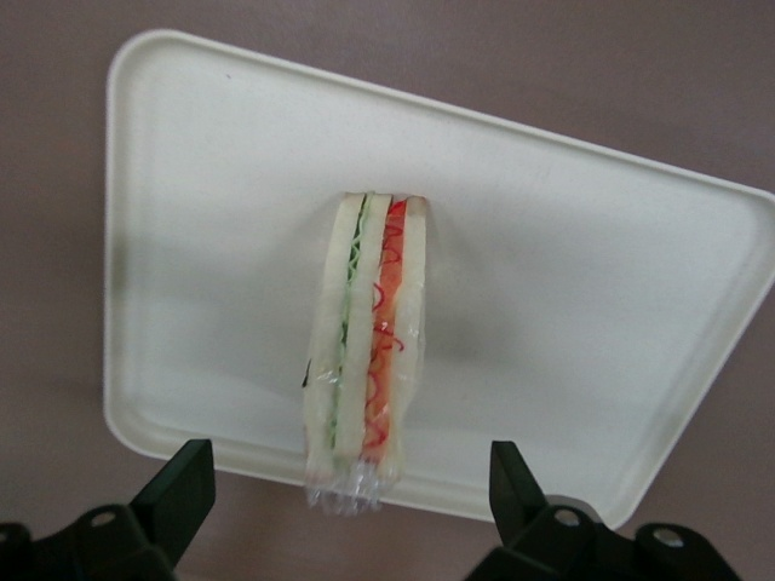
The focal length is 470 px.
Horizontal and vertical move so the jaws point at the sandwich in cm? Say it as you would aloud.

Right by zero centimetres; up by two centimetres

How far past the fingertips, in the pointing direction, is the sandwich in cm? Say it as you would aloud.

Five centimetres

